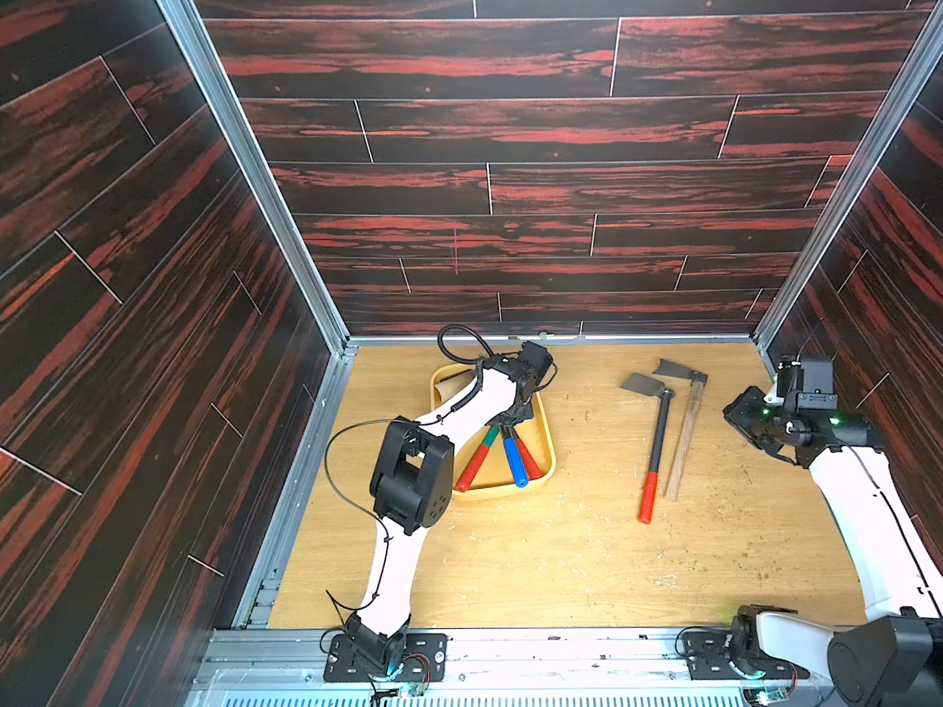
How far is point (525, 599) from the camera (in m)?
0.819
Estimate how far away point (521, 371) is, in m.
0.719
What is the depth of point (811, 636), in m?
0.536
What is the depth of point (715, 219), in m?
0.974
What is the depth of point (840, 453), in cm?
49.9
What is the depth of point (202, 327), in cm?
75.3
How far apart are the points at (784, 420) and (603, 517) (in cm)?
44.2
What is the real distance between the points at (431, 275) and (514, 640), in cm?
81.2
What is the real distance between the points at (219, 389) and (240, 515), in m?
0.249
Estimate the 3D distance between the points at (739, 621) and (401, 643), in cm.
51.5
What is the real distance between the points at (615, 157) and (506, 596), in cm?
85.7
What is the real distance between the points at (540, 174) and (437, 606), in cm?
85.6
